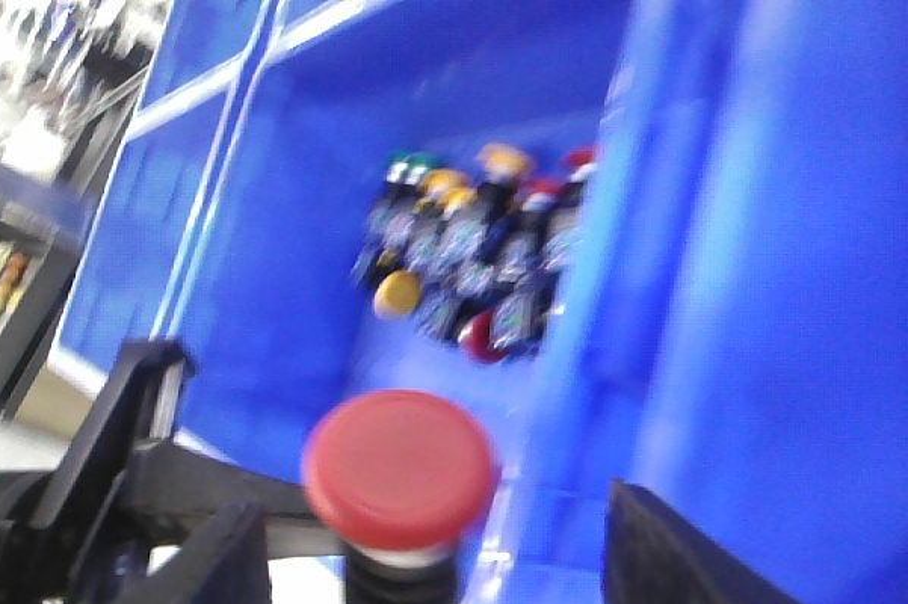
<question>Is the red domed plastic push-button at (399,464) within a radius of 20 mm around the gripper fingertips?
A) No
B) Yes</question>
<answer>A</answer>
